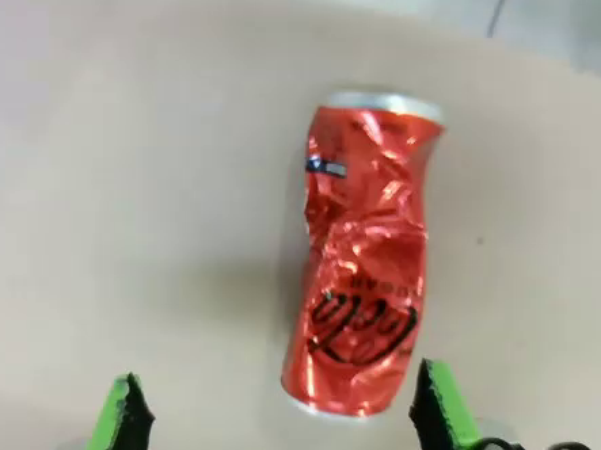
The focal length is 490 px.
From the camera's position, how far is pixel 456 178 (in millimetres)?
217

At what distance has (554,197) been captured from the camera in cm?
21.6

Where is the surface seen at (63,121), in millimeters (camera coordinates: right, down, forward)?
(-104, -48, 199)

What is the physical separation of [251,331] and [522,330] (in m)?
0.134

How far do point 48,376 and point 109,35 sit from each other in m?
0.168

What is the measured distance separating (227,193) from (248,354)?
75 mm

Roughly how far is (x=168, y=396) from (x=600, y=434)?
0.241 m

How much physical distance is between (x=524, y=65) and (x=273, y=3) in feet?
0.387

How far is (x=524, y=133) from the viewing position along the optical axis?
8.38 inches

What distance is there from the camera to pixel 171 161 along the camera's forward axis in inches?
8.15

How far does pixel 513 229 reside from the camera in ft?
0.721

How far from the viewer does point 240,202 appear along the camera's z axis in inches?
8.42

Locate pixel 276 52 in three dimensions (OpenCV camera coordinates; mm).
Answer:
(-10, -75, 205)

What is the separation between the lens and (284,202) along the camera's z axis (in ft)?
0.700

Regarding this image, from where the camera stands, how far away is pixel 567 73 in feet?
0.690

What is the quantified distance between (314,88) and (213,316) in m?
0.110

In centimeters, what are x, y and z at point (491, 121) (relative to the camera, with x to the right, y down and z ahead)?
(8.8, -4.8, 21.3)

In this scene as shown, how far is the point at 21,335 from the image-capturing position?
217 millimetres
